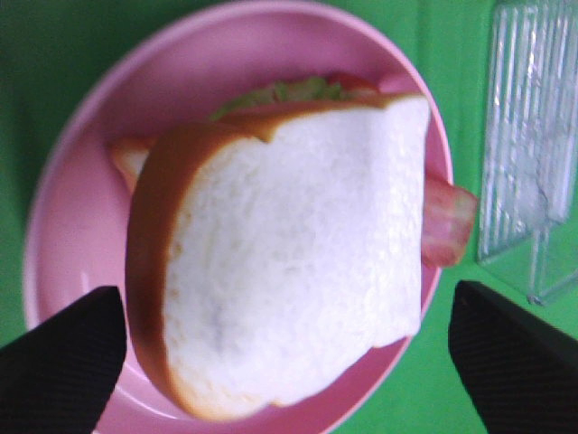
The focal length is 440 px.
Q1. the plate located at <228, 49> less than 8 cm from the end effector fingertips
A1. No.

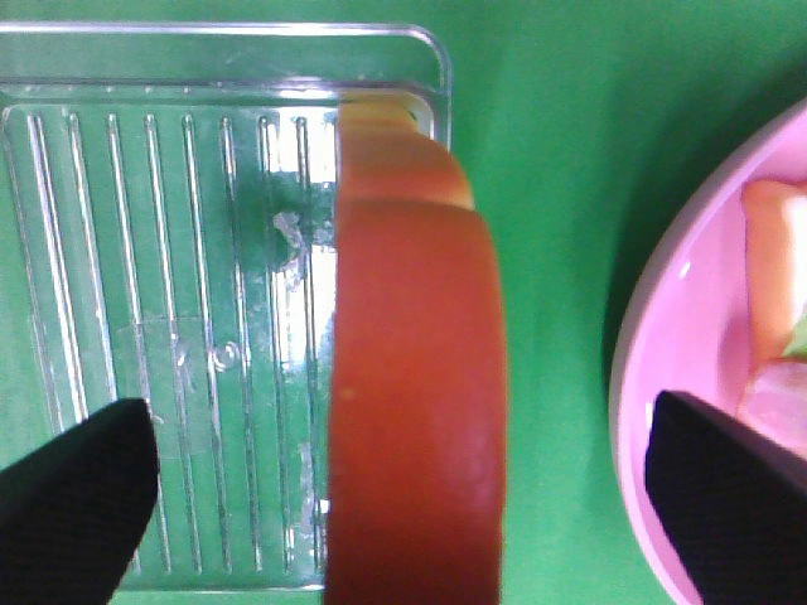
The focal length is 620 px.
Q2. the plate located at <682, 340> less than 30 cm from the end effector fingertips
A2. Yes.

